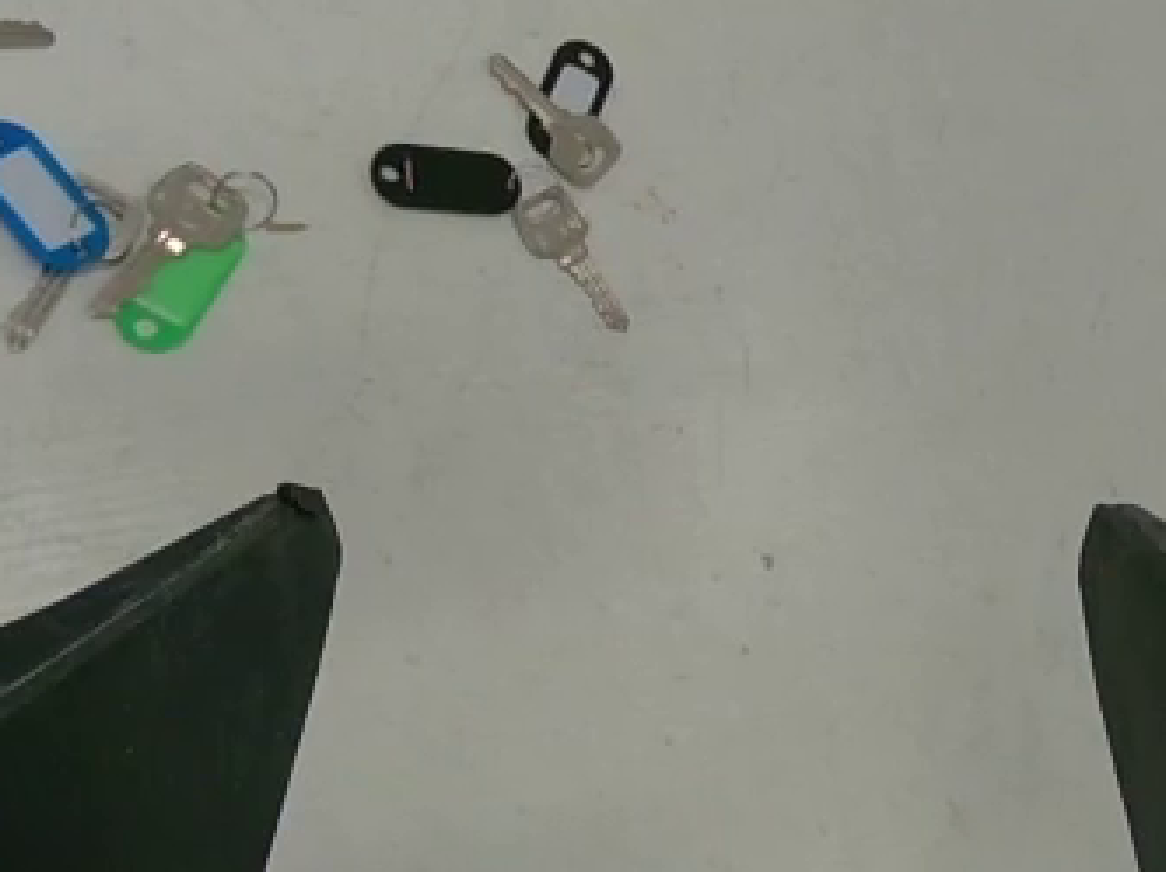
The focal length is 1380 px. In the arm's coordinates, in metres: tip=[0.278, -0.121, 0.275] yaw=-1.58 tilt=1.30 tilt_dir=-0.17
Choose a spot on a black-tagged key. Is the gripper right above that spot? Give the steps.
Black-tagged key: pixel (421, 176)
Spot straight below the gripper: (228, 736)
Gap right in the picture ≈ 0.032 m
Gap up in the picture ≈ 0.172 m
Picture right, in the arm's axes = (cos(yaw), sin(yaw)) = (cos(-1.58), sin(-1.58)) = (-0.009, -1.000)
Picture up, in the arm's axes = (-sin(yaw), cos(yaw)) = (1.000, -0.009)
Move = gap right × picture right + gap up × picture up = 0.032 × (-0.009, -1.000) + 0.172 × (1.000, -0.009) = (0.172, -0.034) m
New position = tip + move = (0.278, -0.121) + (0.172, -0.034) = (0.450, -0.155) m
Length of the move = √(0.172² + (-0.034)²) = 0.175 m
Lined up (within 0.02 m)? 0.175 ≥ 0.02, so no
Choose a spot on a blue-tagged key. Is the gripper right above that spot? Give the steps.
Blue-tagged key: pixel (19, 176)
Spot straight below the gripper: (228, 736)
Gap right in the picture ≈ -0.076 m
Gap up in the picture ≈ 0.142 m
Picture right, in the arm's axes = (cos(yaw), sin(yaw)) = (cos(-1.58), sin(-1.58)) = (-0.009, -1.000)
Picture up, in the arm's axes = (-sin(yaw), cos(yaw)) = (1.000, -0.009)
Move = gap right × picture right + gap up × picture up = -0.076 × (-0.009, -1.000) + 0.142 × (1.000, -0.009) = (0.143, 0.075) m
New position = tip + move = (0.278, -0.121) + (0.143, 0.075) = (0.421, -0.046) m
Length of the move = √(0.143² + 0.075²) = 0.161 m
Lined up (within 0.02 m)? 0.161 ≥ 0.02, so no
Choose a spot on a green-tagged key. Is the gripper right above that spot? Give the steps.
Green-tagged key: pixel (159, 320)
Spot straight below the gripper: (228, 736)
Gap right in the picture ≈ -0.035 m
Gap up in the picture ≈ 0.110 m
Picture right, in the arm's axes = (cos(yaw), sin(yaw)) = (cos(-1.58), sin(-1.58)) = (-0.009, -1.000)
Picture up, in the arm's axes = (-sin(yaw), cos(yaw)) = (1.000, -0.009)
Move = gap right × picture right + gap up × picture up = -0.035 × (-0.009, -1.000) + 0.110 × (1.000, -0.009) = (0.110, 0.034) m
New position = tip + move = (0.278, -0.121) + (0.110, 0.034) = (0.388, -0.087) m
Length of the move = √(0.110² + 0.034²) = 0.115 m
Lined up (within 0.02 m)? 0.115 ≥ 0.02, so no
